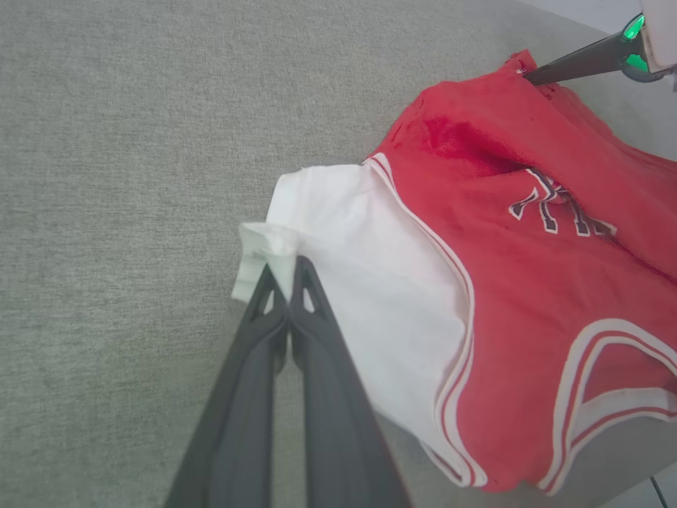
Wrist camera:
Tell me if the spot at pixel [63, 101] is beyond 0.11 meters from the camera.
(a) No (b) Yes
b

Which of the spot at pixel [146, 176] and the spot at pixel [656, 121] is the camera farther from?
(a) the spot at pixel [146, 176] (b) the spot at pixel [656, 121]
b

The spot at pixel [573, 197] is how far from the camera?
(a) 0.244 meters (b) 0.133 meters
a

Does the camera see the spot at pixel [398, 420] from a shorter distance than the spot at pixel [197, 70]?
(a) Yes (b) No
a

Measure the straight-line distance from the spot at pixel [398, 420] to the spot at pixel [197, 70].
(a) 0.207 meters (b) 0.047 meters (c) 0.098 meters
a

